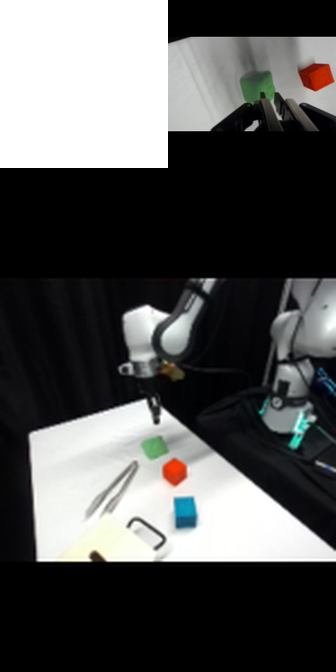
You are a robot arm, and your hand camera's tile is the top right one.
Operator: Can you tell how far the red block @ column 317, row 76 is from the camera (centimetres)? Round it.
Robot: Approximately 24 centimetres.
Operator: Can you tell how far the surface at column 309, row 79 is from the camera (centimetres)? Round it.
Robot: Approximately 25 centimetres.
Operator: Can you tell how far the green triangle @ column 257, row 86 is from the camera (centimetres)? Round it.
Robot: Approximately 24 centimetres.
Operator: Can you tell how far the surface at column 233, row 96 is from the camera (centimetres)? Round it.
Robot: Approximately 29 centimetres.
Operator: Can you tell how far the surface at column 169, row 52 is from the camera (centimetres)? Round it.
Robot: Approximately 25 centimetres.
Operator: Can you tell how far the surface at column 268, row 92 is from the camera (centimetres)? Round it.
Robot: Approximately 26 centimetres.
